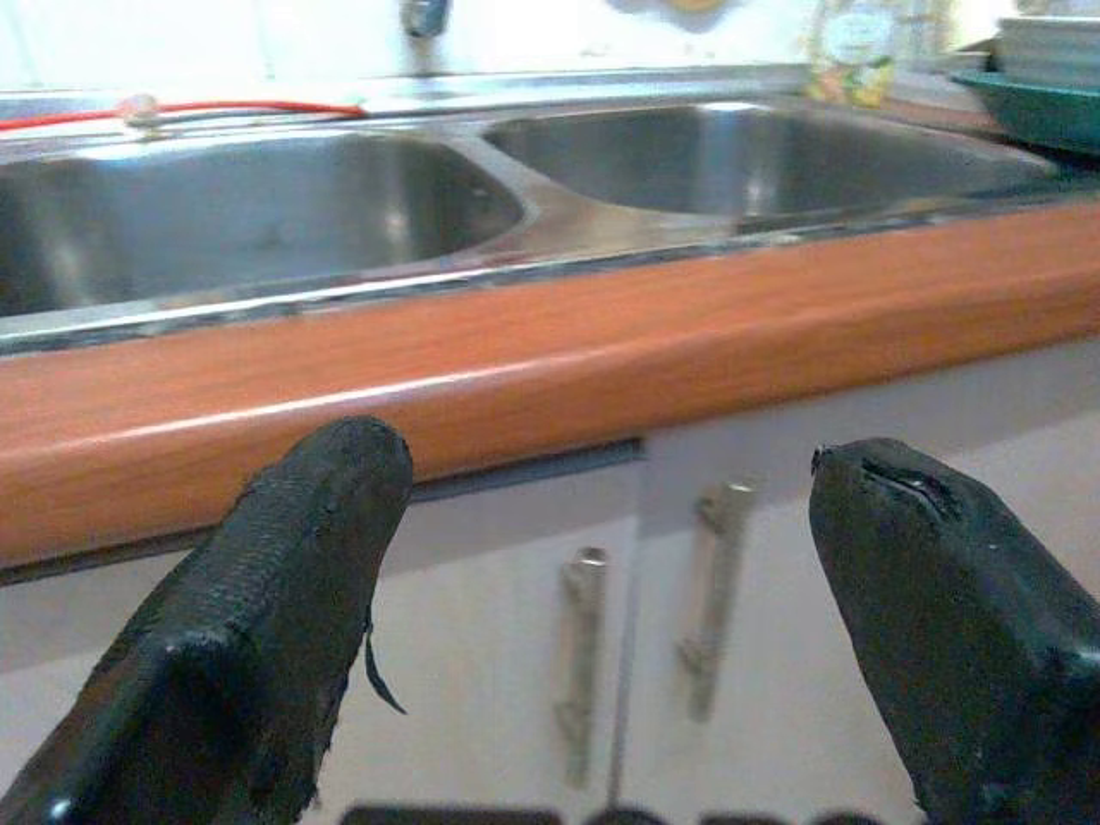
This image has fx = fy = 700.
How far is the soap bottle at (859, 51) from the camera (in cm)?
69.1
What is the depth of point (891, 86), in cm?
77.1
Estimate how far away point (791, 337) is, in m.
0.243
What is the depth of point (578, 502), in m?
0.259
